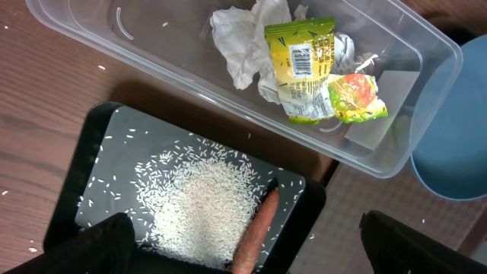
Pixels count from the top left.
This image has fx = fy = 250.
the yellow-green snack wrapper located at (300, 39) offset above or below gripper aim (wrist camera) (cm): 6 up
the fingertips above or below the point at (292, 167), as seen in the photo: below
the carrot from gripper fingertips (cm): 23
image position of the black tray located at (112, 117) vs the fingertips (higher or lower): higher
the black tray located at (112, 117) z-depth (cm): 27
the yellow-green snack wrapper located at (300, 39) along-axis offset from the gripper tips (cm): 15
